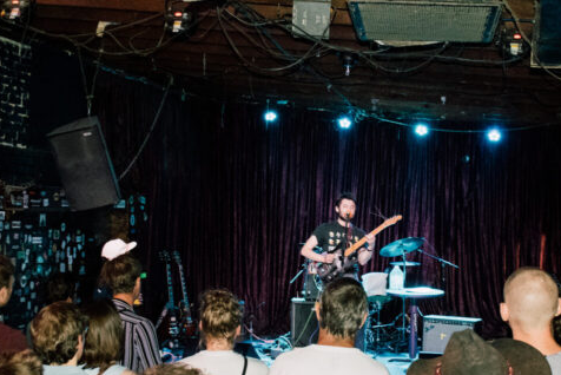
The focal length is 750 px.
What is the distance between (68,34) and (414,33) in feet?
11.9

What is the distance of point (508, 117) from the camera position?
10.3 meters

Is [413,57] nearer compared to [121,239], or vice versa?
[413,57]

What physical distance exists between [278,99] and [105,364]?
24.9 ft

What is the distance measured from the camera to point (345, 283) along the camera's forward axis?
3067 mm

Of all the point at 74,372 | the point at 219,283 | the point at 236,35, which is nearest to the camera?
the point at 74,372

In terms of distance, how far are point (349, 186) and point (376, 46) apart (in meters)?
5.37

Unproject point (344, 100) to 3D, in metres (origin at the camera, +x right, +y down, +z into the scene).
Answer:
(0.83, -1.11, 9.70)

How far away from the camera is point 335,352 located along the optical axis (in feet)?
9.42

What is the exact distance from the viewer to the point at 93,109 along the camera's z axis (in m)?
8.30

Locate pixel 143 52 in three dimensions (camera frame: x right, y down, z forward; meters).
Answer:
(-1.31, -1.28, 7.24)

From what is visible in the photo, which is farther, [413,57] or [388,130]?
[388,130]

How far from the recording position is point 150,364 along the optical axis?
3942 millimetres

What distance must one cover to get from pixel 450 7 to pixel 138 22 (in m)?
2.68

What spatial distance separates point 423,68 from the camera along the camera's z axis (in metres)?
7.27

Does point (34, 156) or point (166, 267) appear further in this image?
point (166, 267)

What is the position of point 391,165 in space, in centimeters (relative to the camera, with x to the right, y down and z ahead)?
(174, -34, 1171)

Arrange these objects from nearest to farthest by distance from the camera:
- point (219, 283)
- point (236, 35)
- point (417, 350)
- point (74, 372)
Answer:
point (74, 372)
point (236, 35)
point (417, 350)
point (219, 283)

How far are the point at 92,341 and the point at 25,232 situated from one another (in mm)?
4697

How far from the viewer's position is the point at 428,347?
800cm

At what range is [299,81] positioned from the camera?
8632mm

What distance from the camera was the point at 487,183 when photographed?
1155cm

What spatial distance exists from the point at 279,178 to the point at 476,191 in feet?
10.1
